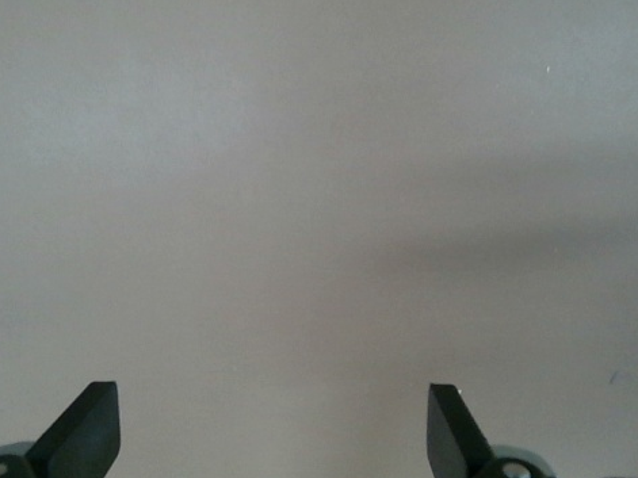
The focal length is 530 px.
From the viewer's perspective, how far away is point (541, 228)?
2.019 feet

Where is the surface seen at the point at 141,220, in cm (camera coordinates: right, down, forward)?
(-20.9, -2.3, 61.4)

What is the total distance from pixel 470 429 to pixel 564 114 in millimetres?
555

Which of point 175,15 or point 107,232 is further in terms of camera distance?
point 107,232

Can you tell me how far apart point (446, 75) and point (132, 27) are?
356 millimetres

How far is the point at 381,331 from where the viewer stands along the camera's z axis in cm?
63.9

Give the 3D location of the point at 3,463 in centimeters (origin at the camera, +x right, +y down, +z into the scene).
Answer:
(-6.4, 4.6, 10.6)

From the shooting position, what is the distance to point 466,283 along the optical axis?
2.060 feet

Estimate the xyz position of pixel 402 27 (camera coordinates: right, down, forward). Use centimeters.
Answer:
(9.3, -23.4, 57.2)

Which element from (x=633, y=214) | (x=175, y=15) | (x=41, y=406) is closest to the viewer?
(x=175, y=15)

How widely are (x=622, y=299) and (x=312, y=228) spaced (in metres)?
0.379

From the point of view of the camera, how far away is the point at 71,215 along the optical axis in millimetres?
613

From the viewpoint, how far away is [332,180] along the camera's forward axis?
0.603 metres

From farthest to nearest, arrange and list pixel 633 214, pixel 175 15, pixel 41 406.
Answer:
pixel 41 406 > pixel 633 214 > pixel 175 15

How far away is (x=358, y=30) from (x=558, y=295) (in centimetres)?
38.8

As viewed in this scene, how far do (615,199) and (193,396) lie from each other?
55.6 cm

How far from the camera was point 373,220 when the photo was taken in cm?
61.2

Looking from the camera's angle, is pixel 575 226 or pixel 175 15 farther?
pixel 575 226

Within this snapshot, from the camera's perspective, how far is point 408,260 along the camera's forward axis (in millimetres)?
622

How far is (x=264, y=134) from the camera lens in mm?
593

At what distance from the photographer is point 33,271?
627mm

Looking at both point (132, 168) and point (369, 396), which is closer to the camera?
point (132, 168)

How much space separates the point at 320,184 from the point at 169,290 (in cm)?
22.1
